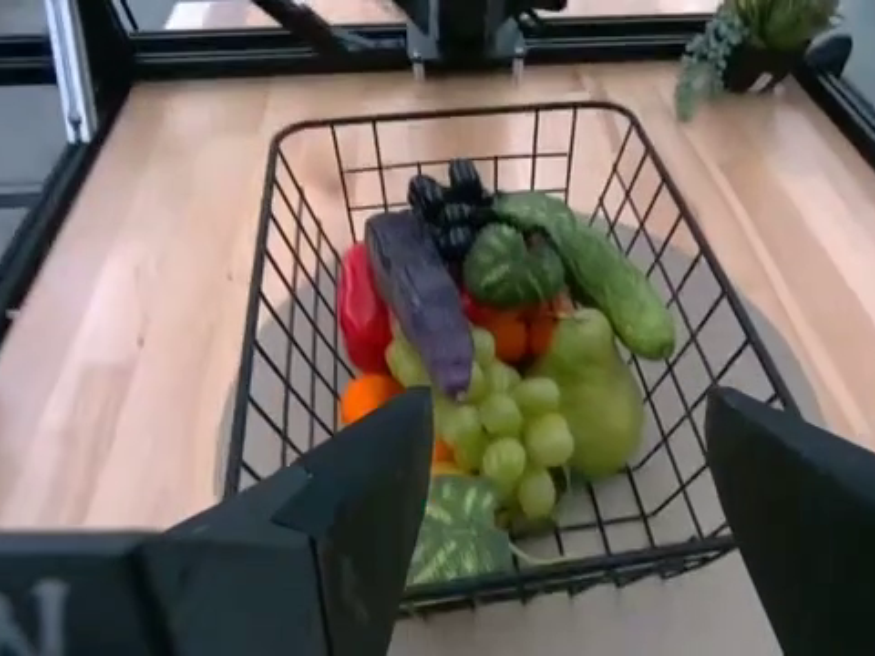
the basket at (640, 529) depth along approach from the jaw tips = 17.3 centimeters
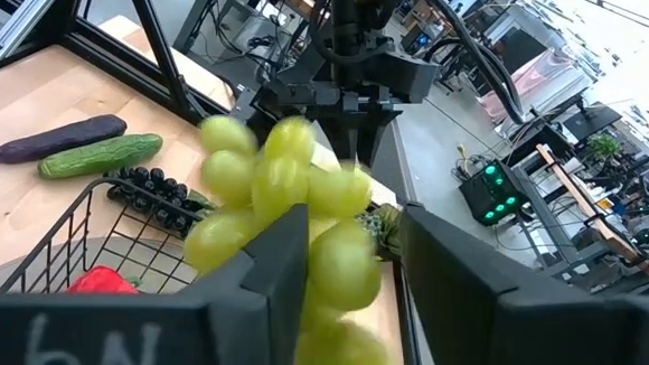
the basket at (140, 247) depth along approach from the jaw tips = 27.7 centimeters
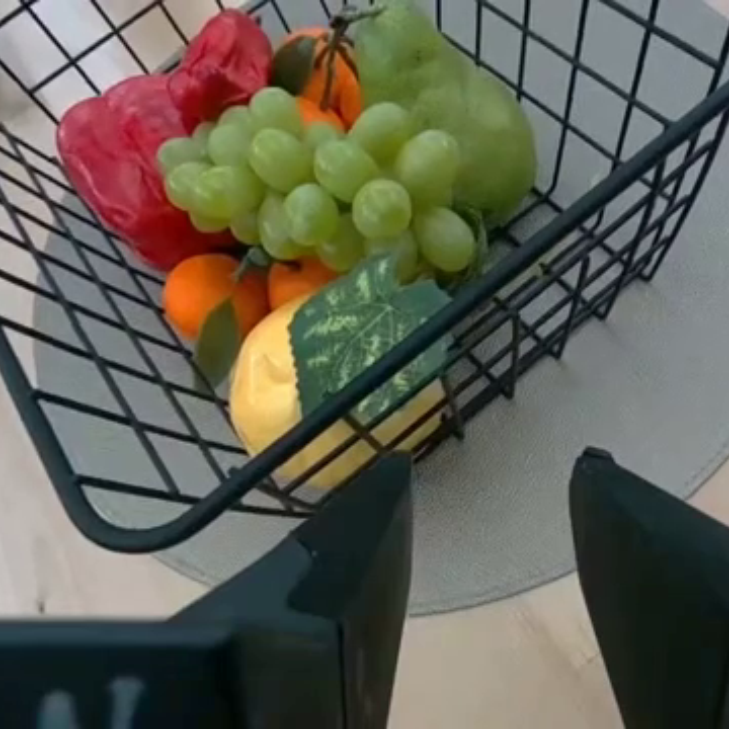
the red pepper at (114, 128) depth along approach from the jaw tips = 19.3 centimeters
